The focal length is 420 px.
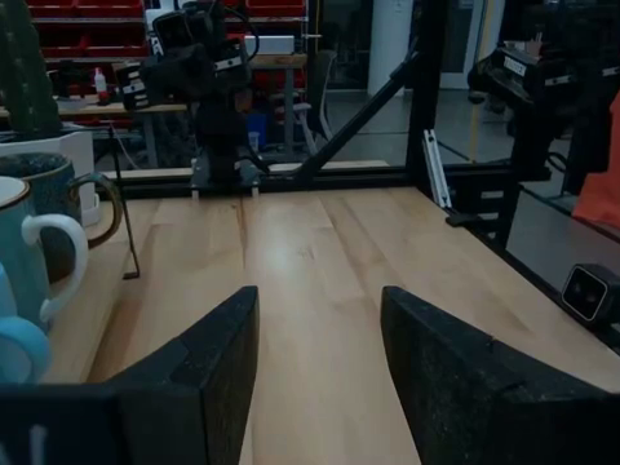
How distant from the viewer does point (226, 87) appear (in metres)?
0.546

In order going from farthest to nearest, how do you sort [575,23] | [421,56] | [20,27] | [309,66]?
[309,66] → [421,56] → [575,23] → [20,27]

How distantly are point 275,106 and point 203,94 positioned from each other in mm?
2456

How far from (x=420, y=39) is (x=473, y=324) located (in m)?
0.502

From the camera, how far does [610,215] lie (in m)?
2.628

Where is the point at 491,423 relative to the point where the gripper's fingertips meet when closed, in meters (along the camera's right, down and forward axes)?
(0.022, 0.008, -0.048)

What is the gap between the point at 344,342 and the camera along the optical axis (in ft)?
1.298

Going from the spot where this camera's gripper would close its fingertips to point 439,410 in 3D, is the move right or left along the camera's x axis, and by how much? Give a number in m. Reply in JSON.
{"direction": "right", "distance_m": 0.019}

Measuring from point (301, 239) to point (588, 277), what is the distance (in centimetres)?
33.9

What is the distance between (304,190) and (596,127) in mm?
467

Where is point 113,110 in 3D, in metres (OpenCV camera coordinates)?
(-1.384, -0.856, 2.864)

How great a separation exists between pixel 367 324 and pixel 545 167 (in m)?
0.604

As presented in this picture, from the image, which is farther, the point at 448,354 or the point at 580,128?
the point at 580,128

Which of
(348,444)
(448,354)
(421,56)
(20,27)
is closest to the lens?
(448,354)

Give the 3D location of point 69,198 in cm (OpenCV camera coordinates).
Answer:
(-22.4, -3.2, 37.6)

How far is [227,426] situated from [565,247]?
8.989 feet

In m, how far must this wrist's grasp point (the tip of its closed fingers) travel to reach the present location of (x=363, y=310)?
0.343

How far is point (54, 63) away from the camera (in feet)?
10.885

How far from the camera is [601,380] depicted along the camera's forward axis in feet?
1.183

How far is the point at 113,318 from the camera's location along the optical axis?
1.371 ft

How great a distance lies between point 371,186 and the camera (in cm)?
81.3

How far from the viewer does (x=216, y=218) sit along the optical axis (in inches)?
25.98

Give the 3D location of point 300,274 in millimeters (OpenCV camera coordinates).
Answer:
(-12, 51, 508)

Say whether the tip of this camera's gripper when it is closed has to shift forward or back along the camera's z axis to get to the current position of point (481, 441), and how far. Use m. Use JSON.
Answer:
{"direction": "back", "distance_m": 0.045}

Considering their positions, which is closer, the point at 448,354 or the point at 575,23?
the point at 448,354

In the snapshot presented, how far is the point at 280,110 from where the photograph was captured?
2.894 m
